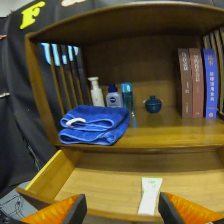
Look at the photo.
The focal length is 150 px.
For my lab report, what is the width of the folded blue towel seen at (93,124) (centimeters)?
Something like 19.7 cm.
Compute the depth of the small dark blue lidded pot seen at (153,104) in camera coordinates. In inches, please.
Somewhere near 20.7 in.
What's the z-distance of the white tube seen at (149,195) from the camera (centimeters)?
The white tube seen at (149,195) sits about 32.6 cm away.
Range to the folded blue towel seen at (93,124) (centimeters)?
I'd say 39.1 cm.
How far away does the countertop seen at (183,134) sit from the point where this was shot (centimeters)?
38.1 cm from the camera.
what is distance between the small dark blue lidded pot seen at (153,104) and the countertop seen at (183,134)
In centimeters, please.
Somewhere around 19.6 cm.
